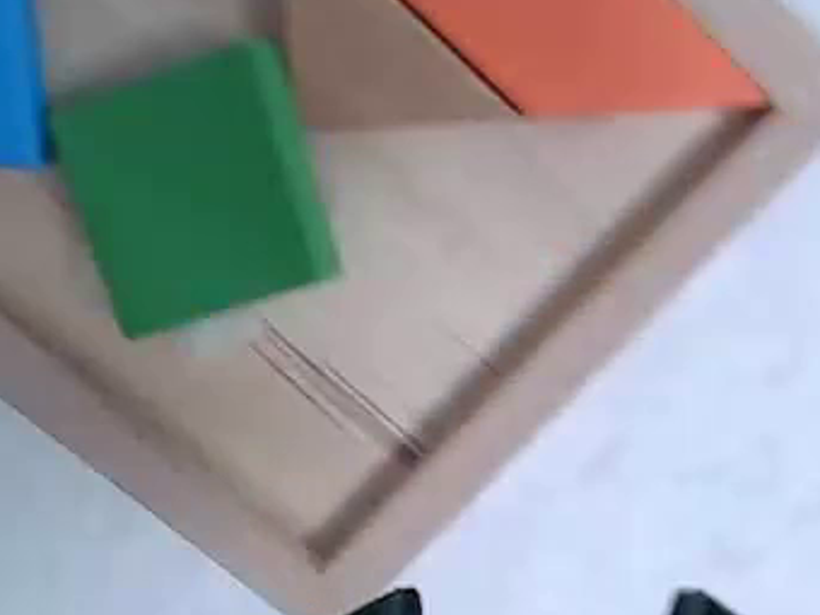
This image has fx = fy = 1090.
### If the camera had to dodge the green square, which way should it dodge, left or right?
right

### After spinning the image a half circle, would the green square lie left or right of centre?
right

